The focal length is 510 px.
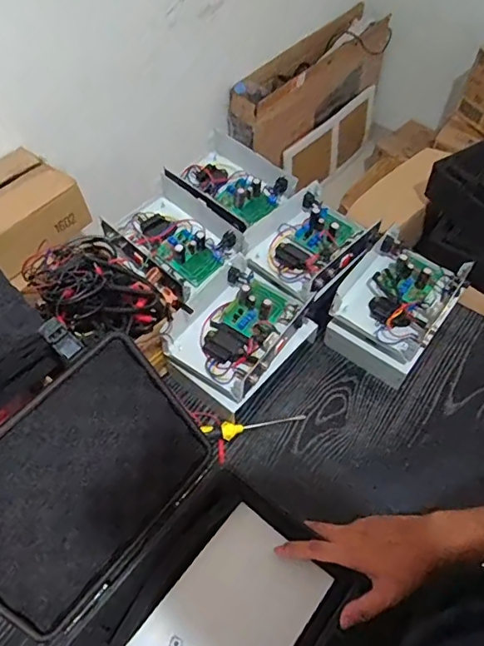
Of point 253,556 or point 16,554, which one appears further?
point 253,556

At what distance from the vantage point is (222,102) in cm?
179.2

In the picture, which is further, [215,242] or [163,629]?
[215,242]

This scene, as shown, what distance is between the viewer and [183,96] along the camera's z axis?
5.957ft

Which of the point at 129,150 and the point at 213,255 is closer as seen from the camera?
the point at 213,255

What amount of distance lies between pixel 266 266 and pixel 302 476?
34.7 centimetres

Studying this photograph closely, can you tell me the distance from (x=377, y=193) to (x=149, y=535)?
0.98 metres

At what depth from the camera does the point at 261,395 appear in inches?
31.58

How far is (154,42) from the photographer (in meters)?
1.66

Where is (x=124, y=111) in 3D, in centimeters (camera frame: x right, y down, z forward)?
(-44.3, -79.7, 190.8)

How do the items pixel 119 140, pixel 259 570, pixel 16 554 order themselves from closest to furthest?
pixel 16 554
pixel 259 570
pixel 119 140

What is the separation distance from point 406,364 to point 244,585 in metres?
0.39

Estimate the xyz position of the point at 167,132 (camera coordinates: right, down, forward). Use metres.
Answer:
(-0.288, -0.735, 1.959)

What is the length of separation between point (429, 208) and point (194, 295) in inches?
22.31

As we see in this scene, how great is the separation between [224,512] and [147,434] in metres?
0.14

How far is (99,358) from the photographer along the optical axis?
0.56 metres

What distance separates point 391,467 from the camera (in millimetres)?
745

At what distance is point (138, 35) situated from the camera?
1.66 m

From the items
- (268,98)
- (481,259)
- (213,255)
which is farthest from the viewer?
(268,98)

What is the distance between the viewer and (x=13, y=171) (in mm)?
1087

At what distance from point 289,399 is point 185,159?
1514mm

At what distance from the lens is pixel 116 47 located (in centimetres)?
172.3

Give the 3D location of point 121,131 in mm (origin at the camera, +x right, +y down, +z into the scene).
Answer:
(-473, -749, 1980)
